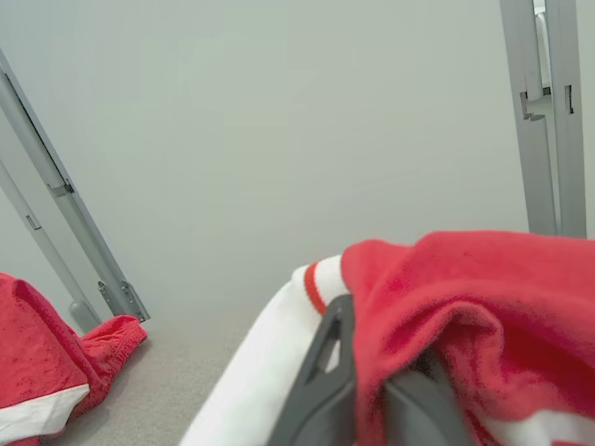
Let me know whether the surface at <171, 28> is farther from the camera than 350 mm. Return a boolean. true
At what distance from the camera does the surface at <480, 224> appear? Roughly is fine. 70 cm
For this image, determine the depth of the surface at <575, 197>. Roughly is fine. 62 cm
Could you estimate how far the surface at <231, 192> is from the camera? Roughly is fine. 94 cm
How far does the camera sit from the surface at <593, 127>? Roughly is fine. 58 cm
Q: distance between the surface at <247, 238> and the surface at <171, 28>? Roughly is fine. 38 cm
